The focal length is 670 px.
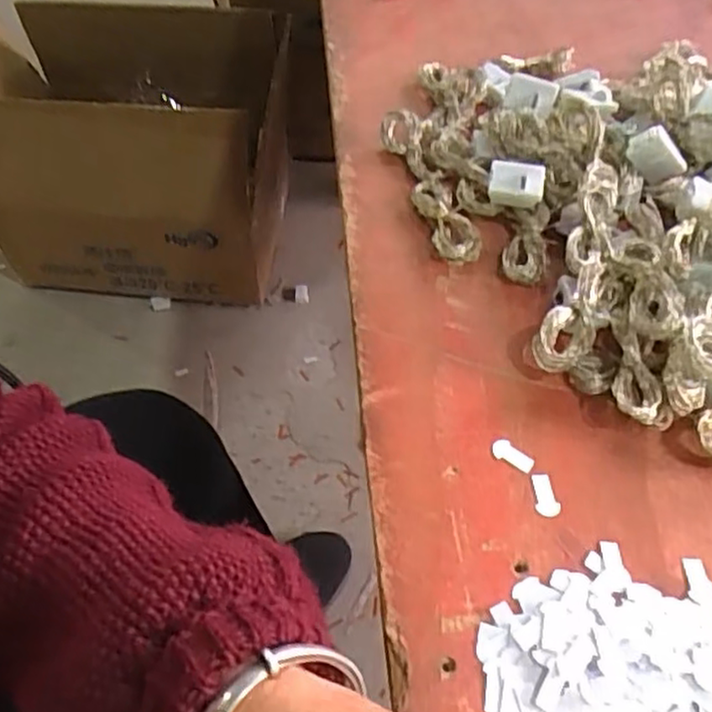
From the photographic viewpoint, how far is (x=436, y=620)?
254mm

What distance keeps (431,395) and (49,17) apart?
3.057 ft

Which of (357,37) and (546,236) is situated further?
(357,37)

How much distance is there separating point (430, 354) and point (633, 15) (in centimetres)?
35.0

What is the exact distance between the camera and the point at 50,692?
0.204 m

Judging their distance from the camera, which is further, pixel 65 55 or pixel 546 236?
pixel 65 55

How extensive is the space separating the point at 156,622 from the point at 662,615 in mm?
180

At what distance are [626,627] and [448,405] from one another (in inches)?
4.22

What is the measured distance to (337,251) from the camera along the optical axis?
1077 mm

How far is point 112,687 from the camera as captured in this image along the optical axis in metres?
0.193

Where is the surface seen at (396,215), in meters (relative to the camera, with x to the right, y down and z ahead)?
(0.022, -0.078, 0.367)

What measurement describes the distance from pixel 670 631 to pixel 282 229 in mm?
916

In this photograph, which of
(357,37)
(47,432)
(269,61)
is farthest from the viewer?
(269,61)

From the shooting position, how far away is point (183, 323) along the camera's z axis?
3.329 feet

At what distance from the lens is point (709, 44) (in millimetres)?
475

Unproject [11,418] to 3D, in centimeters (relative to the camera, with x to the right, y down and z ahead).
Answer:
(-14.9, 2.7, 28.3)

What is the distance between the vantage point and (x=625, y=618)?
0.255 metres

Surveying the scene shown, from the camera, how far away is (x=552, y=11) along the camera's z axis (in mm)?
490

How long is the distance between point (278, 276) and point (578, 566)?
2.761 ft

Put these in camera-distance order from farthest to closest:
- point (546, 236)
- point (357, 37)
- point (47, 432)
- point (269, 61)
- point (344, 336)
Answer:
point (344, 336)
point (269, 61)
point (357, 37)
point (546, 236)
point (47, 432)

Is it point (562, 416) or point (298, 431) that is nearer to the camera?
point (562, 416)

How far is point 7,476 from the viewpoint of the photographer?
0.258m

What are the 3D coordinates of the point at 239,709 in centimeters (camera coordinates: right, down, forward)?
(-3.0, 9.2, 17.7)
